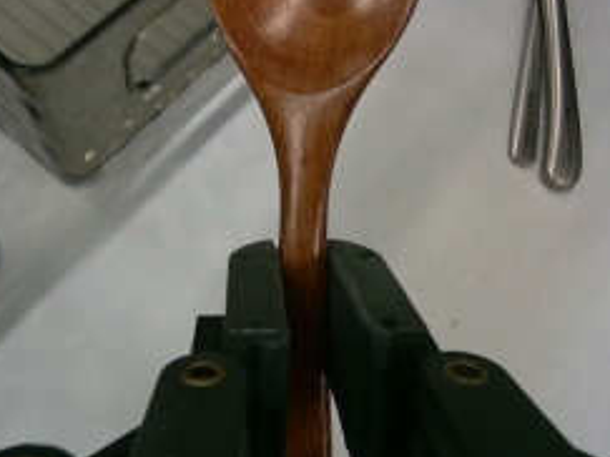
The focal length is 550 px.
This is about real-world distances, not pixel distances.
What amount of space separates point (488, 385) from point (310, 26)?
5.7 cm

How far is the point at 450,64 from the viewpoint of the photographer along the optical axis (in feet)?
0.901

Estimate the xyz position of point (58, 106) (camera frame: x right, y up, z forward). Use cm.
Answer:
(-7.5, 3.7, 16.0)

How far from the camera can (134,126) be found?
213mm

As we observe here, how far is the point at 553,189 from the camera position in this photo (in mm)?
262

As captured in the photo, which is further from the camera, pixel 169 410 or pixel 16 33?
pixel 16 33

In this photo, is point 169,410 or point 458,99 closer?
point 169,410

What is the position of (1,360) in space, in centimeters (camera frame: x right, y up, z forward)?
(-10.8, -4.7, 18.3)

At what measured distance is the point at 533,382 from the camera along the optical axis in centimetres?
22.7

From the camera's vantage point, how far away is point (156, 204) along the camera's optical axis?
0.709 feet

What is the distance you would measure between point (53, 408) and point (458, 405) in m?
0.164

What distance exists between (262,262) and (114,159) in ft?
0.499

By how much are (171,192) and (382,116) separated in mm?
103

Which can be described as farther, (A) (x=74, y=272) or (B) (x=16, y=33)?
(B) (x=16, y=33)

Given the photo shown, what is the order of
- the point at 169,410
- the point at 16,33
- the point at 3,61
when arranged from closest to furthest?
1. the point at 169,410
2. the point at 3,61
3. the point at 16,33

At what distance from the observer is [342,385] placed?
8.2cm

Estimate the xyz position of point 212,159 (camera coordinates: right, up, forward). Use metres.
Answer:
(-0.040, 0.029, 0.228)

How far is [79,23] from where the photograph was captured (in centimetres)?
23.4

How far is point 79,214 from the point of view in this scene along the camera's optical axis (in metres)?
0.207

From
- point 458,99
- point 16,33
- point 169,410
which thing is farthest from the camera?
point 458,99

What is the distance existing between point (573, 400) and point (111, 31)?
220 millimetres

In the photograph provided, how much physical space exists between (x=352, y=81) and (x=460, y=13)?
231 mm

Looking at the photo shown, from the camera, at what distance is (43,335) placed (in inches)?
7.44
